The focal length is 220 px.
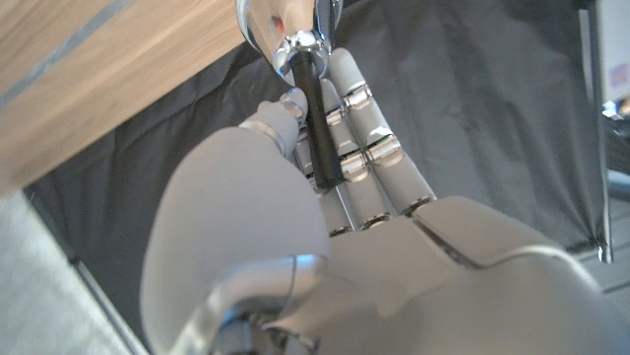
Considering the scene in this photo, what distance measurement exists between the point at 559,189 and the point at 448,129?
0.306 metres

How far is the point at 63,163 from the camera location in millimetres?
665

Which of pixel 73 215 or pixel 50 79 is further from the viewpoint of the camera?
pixel 73 215

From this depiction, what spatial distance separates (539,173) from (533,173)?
0.015 meters

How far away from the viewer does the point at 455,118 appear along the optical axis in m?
0.528

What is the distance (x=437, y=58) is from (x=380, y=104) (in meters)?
0.150

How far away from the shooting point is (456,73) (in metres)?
0.504

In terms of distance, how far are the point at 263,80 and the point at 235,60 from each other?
85 mm

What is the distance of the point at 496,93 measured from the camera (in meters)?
0.504

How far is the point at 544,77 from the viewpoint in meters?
0.485

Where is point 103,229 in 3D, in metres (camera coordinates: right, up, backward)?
(-0.674, -0.138, -0.715)

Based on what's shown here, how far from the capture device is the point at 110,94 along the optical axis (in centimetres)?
47.2

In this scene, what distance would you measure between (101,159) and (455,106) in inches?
39.01

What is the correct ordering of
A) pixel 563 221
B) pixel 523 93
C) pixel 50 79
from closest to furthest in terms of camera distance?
1. pixel 50 79
2. pixel 523 93
3. pixel 563 221

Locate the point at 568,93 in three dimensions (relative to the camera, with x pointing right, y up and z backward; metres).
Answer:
(0.574, 0.183, -0.487)

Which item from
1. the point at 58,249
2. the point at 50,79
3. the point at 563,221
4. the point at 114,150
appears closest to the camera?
the point at 50,79

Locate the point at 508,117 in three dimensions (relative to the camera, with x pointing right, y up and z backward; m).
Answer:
(0.465, 0.141, -0.514)

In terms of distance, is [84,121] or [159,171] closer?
[84,121]

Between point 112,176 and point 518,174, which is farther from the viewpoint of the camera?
point 112,176

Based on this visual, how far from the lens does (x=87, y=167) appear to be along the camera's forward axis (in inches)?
26.49

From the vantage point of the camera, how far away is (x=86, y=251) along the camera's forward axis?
74.0 centimetres

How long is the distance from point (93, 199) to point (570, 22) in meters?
1.303

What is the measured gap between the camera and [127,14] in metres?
0.321
